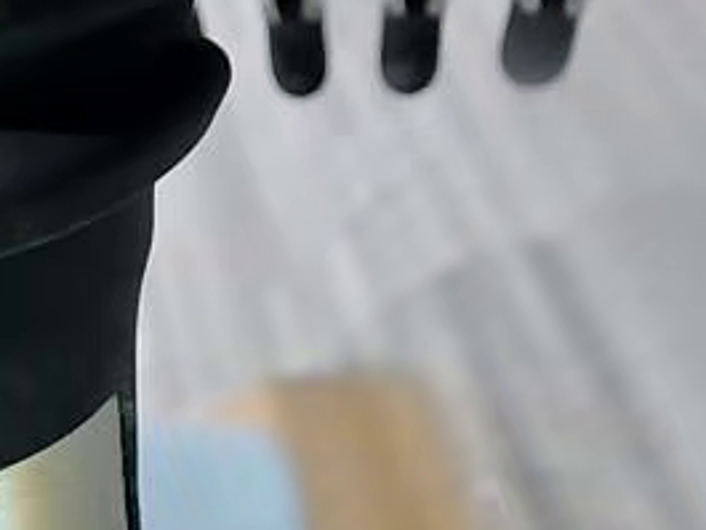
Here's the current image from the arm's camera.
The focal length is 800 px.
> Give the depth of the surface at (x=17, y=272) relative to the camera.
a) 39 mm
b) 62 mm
b) 62 mm
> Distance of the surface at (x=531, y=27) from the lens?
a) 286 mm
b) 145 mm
b) 145 mm
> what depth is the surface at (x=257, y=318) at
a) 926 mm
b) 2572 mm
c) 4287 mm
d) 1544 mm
a) 926 mm
